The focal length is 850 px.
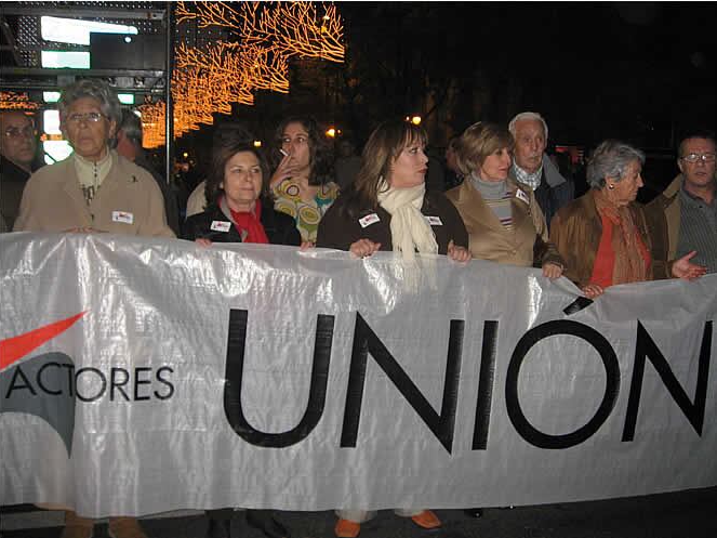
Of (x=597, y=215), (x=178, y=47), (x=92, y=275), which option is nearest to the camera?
(x=92, y=275)

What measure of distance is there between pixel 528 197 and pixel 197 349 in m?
2.06

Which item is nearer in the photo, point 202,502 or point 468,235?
point 202,502

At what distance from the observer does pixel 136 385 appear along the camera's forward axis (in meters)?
3.69

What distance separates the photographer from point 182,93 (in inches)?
795

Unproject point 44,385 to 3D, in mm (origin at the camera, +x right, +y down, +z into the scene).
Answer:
(-1352, 504, 3685)

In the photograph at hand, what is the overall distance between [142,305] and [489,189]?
1.96 m

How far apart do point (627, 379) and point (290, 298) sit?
1.73 metres

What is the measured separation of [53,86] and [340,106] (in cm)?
2925

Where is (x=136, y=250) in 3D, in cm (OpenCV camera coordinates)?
(-97, -8, 375)

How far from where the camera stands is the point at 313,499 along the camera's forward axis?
12.8 feet

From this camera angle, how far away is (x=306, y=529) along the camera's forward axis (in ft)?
13.8

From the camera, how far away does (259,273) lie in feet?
12.6

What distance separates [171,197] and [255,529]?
201 centimetres

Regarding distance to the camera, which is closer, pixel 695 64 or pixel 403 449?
pixel 403 449

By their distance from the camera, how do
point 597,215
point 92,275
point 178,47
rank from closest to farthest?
point 92,275
point 597,215
point 178,47

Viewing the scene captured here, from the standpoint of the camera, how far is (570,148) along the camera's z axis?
18.2 meters

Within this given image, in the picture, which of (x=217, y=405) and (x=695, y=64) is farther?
(x=695, y=64)

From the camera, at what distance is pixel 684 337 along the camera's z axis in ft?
14.2

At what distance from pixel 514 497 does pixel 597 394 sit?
0.65m

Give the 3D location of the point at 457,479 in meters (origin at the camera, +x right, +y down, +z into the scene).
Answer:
(0.47, 0.99, 4.04)

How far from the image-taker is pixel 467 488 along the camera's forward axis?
4047 millimetres

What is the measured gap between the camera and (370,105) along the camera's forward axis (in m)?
33.5
